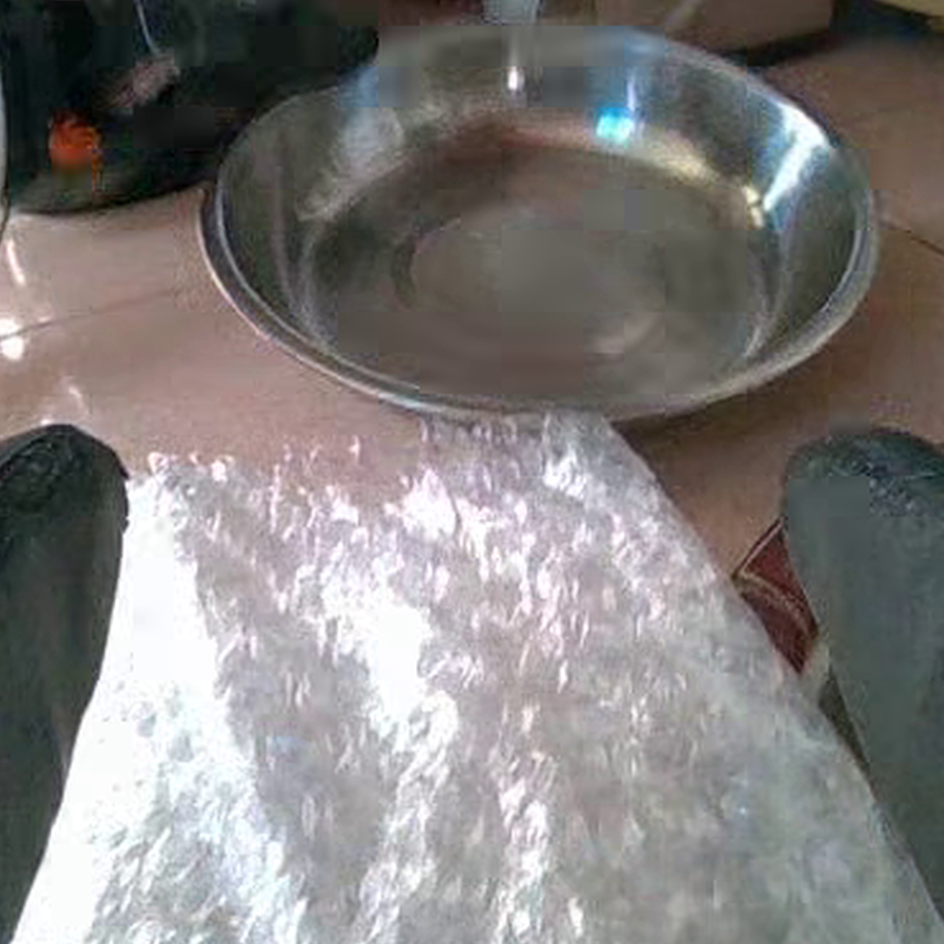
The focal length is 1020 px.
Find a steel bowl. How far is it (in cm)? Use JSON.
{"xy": [518, 218], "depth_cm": 30.1}
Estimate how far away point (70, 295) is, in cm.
38.3
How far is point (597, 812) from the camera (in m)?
0.116
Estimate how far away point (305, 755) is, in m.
0.136
